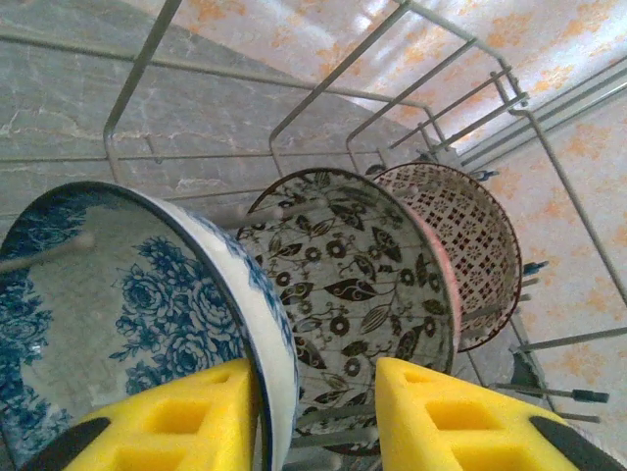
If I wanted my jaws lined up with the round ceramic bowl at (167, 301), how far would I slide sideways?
6.1cm to the left
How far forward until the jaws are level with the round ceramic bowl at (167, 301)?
~5.7cm
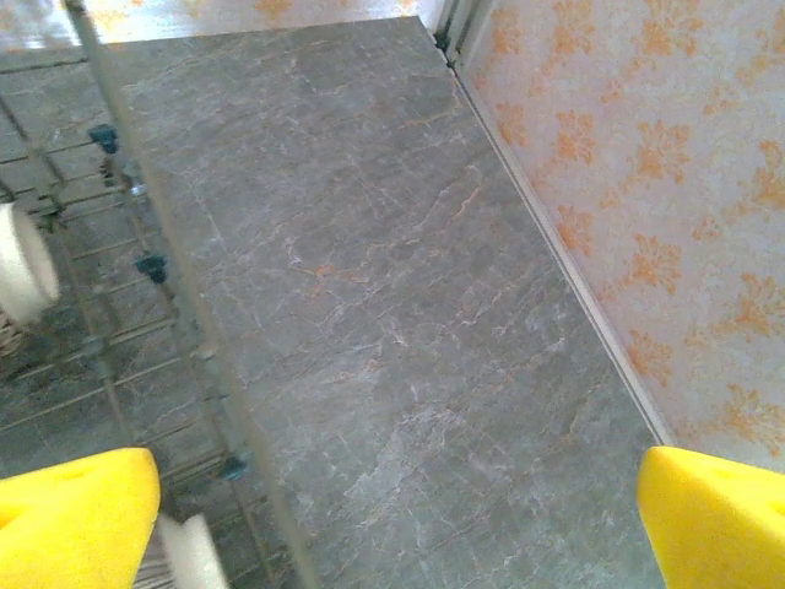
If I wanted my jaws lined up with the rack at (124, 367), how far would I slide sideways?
18.2cm to the left
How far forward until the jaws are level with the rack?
~19.3cm
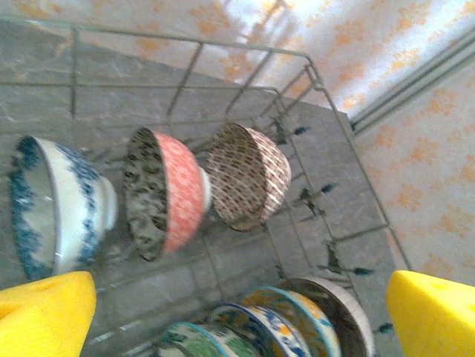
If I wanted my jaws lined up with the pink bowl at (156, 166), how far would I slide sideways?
8.8cm to the left
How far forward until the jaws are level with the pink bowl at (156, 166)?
~20.7cm
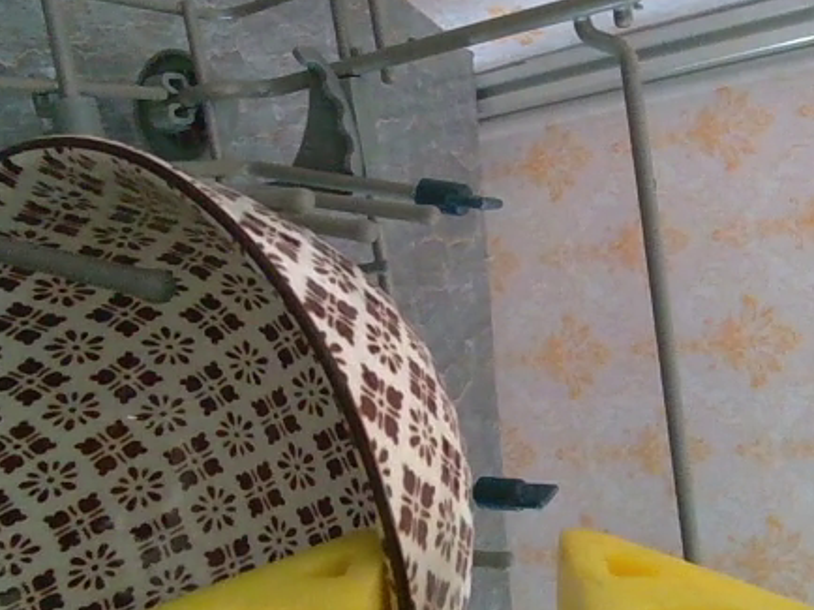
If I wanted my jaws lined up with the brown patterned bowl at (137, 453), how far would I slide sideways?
7.4cm to the left
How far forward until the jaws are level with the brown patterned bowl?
~5.7cm
